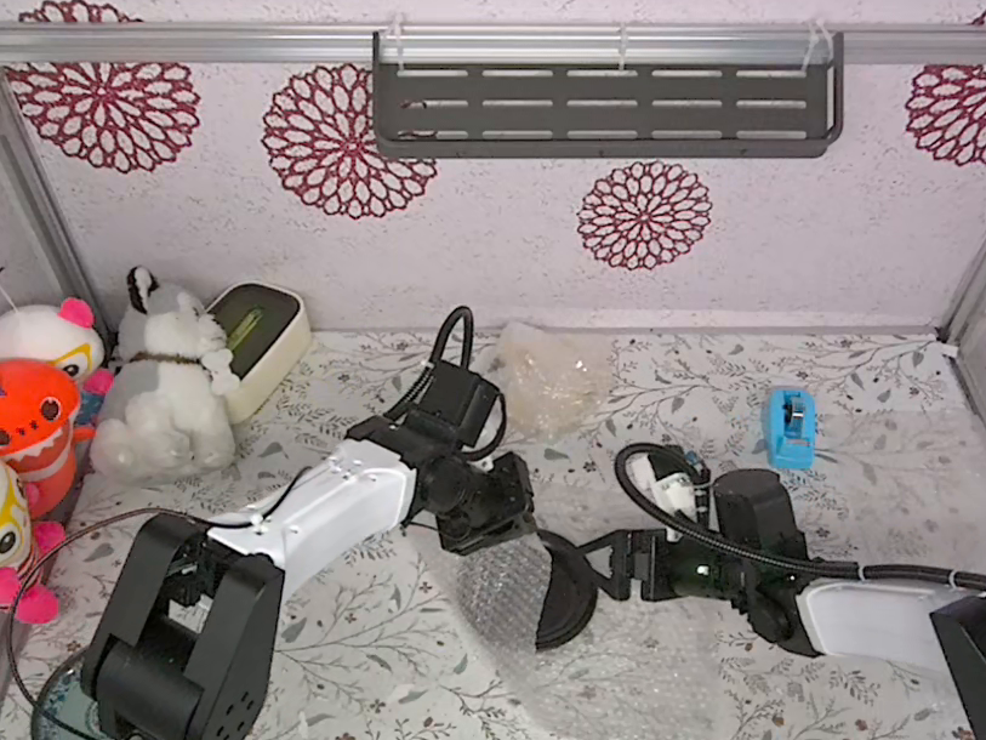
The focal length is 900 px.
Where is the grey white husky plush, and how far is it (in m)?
(167, 414), 1.003 m
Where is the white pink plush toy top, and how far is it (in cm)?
(66, 334), 96.0 cm
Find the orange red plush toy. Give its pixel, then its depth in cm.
(18, 414), 90.7 cm
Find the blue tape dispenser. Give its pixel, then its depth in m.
(793, 417), 1.105 m
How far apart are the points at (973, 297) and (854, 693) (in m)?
0.599
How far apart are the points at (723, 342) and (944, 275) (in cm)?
30.4
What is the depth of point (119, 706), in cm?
52.6
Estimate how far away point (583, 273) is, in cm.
122.5
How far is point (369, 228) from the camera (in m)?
1.160
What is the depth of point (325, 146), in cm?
106.5
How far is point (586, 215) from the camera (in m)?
1.147
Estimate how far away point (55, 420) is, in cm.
92.0
